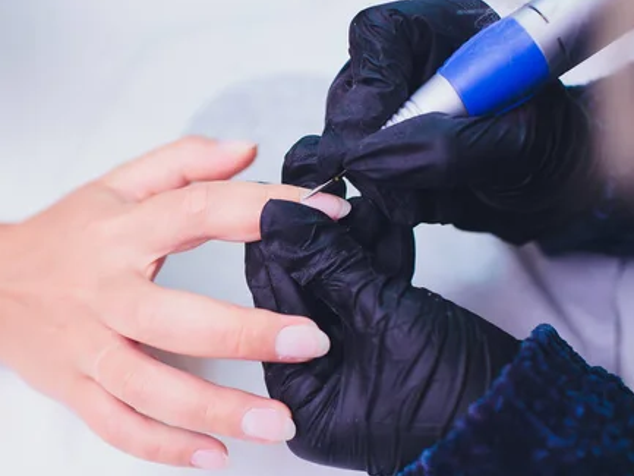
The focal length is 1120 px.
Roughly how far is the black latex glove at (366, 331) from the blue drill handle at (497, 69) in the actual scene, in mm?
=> Around 96 mm, point to point.
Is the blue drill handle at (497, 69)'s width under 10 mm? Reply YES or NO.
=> NO.
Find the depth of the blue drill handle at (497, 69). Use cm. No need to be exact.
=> Maybe 36 cm.
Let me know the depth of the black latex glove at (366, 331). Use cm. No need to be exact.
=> Maybe 37 cm.
